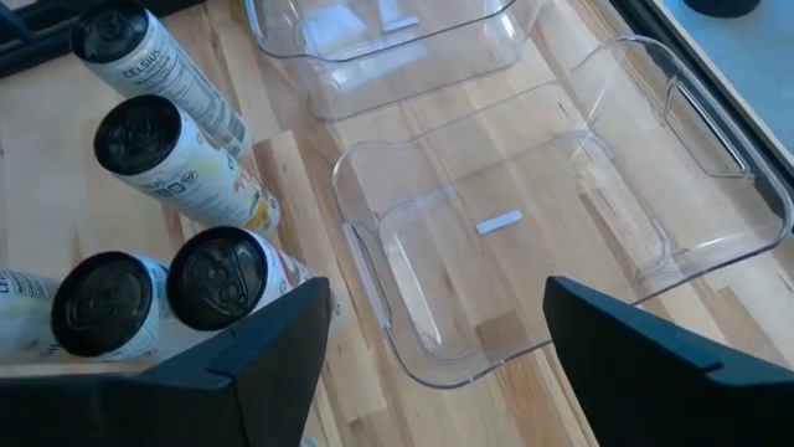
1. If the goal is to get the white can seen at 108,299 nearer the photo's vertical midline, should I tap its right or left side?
left
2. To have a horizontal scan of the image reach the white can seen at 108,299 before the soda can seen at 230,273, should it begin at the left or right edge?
left
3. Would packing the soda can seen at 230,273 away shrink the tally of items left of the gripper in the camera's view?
yes
